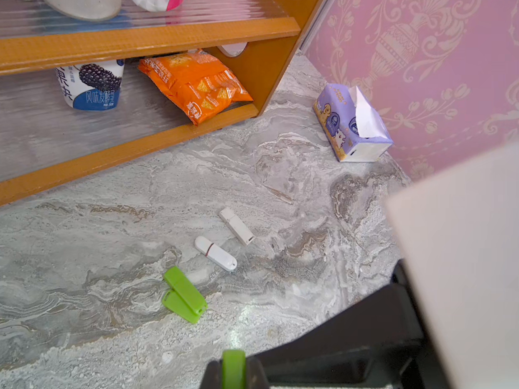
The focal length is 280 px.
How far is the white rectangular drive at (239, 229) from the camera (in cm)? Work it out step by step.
True size ≈ 5.5 cm
Edges: (222, 209), (250, 242)
Size in pixels = √((250 - 222)² + (242 - 209)²) = 43 px
Distance from the camera = focal length × true size / size in pixels = 280 × 5.5 / 43 = 35.8 cm
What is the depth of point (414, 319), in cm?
9.5
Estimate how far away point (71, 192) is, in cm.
32.6
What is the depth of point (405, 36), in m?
0.567
